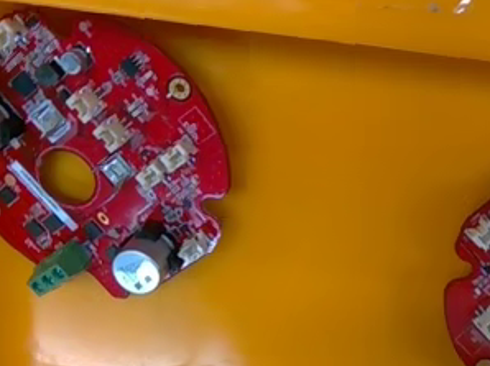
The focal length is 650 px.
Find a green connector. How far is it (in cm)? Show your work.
Position in the image: (66, 261)
Opposite edges: (29, 287), (85, 249)
Apparent size = √((85 − 29)² + (287 − 249)²) = 68 px
True size ≈ 2.1 cm
Distance = focal length × true size ÷ apparent size = 650 × 2.1 ÷ 68 = 20.1 cm
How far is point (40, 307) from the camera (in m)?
0.232
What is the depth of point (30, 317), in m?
0.234
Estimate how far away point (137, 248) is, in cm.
19.6
